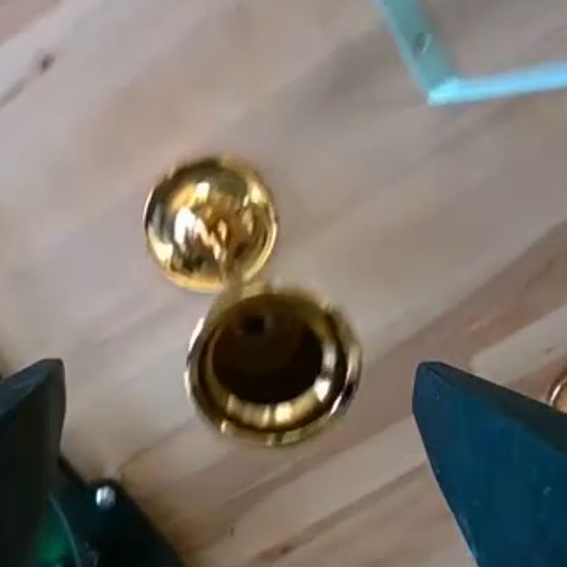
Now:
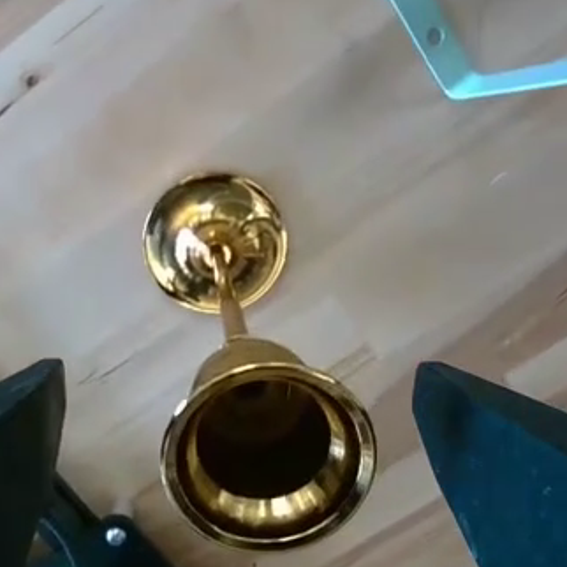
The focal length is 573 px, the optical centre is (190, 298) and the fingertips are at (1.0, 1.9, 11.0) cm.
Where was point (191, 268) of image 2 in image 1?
[188, 246]
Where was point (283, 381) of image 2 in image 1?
[283, 314]
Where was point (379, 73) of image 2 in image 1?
[366, 74]
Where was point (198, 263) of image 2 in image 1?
[195, 241]
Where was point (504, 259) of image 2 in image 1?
[475, 251]
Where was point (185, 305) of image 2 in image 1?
[179, 283]
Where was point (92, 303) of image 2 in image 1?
[93, 278]
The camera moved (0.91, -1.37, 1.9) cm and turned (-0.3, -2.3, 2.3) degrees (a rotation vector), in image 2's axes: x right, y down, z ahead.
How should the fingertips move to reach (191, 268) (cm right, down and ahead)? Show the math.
In image 1: (188, 246)
Lens distortion: small
Without the rotation = (188, 246) rotated by (0.3, 2.3, -2.3) degrees = (209, 243)
Parallax in y = 243 - 268 = -25 px
Pixels from centre = 243 - 298 = -55 px
Depth = (focal length * move down - pixels from centre * move ahead) / parallax = (573 * (-1.37) - (-55) * 1.9) / (-25) = (-785.01 - (-104.5)) / (-25) = -680.51 / (-25) = 27.2 cm
Right of the camera = (x - centre x) * depth / focal length = (191 - 190) * 27.2 / 573 = 0.0 cm
Down from the camera = (y - centre y) * depth / focal length = (268 - 298) * 27.2 / 573 = -1.4 cm
Offset = (right, down, depth) - fingertips = (0.0, -1.4, 27.2) - (1.0, 1.9, 11.0) = (-1.0, -3.3, 16.2) cm
Between the fingers? no
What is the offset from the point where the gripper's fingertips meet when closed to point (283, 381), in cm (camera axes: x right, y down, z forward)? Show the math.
In image 1: (283, 314)
Lens distortion: small
Without the rotation = (283, 314) rotated by (0.3, 2.3, -2.3) degrees = (307, 307)
Parallax in y = 307 - 381 = -74 px
Pixels from centre = 307 - 298 = 9 px
Depth = (focal length * move down - pixels from centre * move ahead) / parallax = (573 * (-1.37) - 9 * 1.9) / (-74) = (-785.01 - 17.1) / (-74) = -802.11 / (-74) = 10.8 cm
Right of the camera = (x - centre x) * depth / focal length = (283 - 190) * 10.8 / 573 = 1.8 cm
Down from the camera = (y - centre y) * depth / focal length = (381 - 298) * 10.8 / 573 = 1.6 cm
Offset = (right, down, depth) - fingertips = (1.8, 1.6, 10.8) - (1.0, 1.9, 11.0) = (0.8, -0.3, -0.2) cm
Between the fingers? yes
